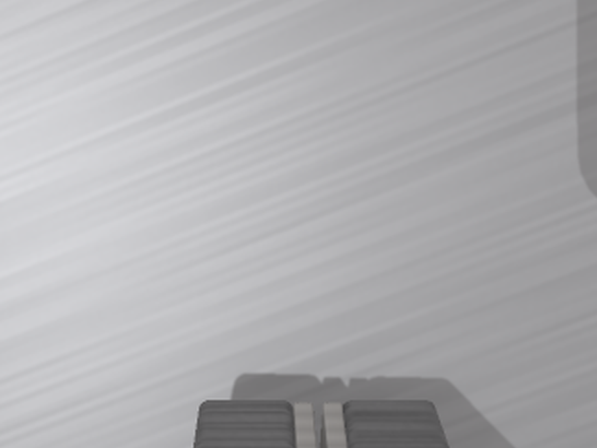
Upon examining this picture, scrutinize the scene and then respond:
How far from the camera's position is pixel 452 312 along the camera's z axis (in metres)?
0.125

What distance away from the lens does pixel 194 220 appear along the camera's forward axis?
0.125 meters

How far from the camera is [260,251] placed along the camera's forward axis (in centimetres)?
12.5

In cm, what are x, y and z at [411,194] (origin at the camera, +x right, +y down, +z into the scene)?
(1.2, -0.3, 12.4)

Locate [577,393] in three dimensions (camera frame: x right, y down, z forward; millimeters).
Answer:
(29, 18, 126)

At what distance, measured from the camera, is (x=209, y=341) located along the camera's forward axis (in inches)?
4.95

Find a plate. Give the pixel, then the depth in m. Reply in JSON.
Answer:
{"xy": [210, 146], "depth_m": 0.124}

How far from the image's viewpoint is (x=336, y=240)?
12.4 cm

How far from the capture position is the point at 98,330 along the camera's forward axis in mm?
126

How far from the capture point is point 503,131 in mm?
123

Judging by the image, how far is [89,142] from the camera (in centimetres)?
12.4
